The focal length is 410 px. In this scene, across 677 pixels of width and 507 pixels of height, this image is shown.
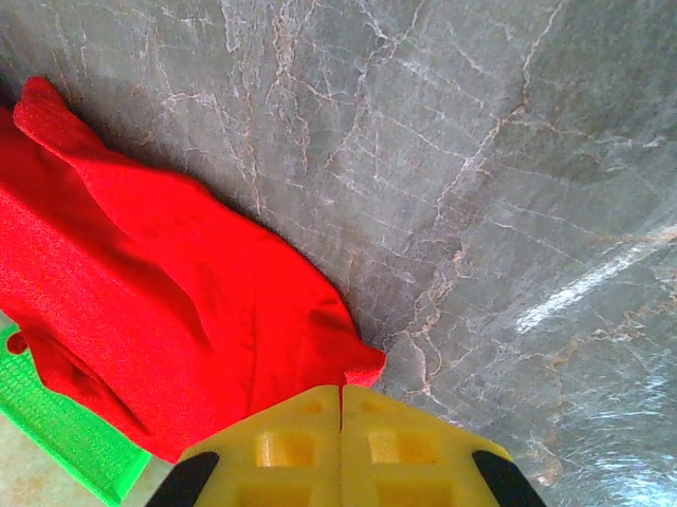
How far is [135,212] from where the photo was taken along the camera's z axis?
7.80 inches

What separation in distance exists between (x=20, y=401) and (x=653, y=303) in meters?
0.76

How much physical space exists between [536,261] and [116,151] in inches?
8.21

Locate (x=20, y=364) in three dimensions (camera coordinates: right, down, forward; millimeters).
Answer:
(-479, 171, 608)

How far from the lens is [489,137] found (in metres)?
0.11

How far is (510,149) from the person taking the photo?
111 millimetres

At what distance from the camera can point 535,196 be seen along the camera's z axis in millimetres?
115

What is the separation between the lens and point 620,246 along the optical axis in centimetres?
11.1

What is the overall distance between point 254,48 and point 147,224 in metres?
0.11

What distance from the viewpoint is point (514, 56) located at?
0.322ft

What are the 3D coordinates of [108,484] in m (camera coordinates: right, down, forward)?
(-0.361, 0.362, 0.631)

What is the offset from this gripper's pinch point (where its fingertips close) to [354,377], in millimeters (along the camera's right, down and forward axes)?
(5, 19, 83)

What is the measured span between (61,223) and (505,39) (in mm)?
237

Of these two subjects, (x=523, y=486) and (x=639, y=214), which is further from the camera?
(x=639, y=214)

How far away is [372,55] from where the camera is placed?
0.12m

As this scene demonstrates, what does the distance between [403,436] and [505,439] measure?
0.464ft

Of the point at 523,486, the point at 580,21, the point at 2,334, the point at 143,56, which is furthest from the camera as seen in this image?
the point at 2,334

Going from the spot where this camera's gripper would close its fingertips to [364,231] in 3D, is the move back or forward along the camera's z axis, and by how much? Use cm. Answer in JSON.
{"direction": "forward", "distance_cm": 6.4}

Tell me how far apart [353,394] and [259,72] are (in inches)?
4.34

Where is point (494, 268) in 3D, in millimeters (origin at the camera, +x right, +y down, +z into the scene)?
(50, 6, 136)

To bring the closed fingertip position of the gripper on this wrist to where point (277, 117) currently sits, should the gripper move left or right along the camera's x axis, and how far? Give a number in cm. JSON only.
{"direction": "left", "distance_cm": 2.4}

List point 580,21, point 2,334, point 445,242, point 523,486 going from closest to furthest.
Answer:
point 523,486 → point 580,21 → point 445,242 → point 2,334

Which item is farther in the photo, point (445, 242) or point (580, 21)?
point (445, 242)

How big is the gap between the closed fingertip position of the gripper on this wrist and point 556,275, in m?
0.08

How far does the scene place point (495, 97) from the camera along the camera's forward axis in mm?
106

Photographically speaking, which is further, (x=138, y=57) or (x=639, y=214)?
(x=138, y=57)

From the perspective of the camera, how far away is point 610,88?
0.302 ft
